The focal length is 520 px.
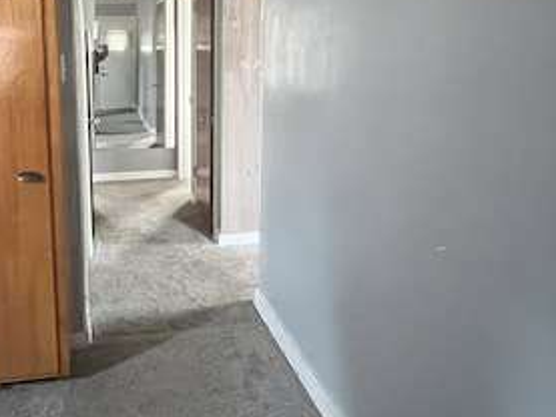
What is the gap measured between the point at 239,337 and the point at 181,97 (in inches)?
136

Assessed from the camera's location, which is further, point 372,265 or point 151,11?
point 151,11

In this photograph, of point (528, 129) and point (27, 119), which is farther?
point (27, 119)

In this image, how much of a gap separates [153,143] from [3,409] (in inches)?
166

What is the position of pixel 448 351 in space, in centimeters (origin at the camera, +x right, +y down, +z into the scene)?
(43, 36, 152)

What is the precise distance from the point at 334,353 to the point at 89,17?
10.5 ft

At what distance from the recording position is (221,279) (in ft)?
11.2

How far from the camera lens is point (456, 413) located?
59.7 inches

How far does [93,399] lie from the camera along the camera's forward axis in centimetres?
222

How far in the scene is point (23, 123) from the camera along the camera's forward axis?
1.90 metres

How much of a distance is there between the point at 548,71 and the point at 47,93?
166cm

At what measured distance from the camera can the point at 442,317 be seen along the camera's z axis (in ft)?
5.01

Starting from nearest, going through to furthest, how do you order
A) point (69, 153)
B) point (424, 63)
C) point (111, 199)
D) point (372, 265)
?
1. point (424, 63)
2. point (372, 265)
3. point (69, 153)
4. point (111, 199)

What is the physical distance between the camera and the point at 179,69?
5348mm

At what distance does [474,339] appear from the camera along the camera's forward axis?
1420mm

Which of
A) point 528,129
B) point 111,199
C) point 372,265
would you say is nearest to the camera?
point 528,129

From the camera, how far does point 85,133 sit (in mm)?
3055

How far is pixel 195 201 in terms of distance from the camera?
15.8ft

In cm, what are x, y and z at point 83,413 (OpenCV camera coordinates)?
(-80, 81, 213)

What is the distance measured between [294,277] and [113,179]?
3.82 meters

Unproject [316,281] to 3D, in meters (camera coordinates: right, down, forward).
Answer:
(0.14, 0.28, 2.28)

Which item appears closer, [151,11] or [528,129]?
[528,129]

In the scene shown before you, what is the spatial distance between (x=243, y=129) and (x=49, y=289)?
2115 millimetres
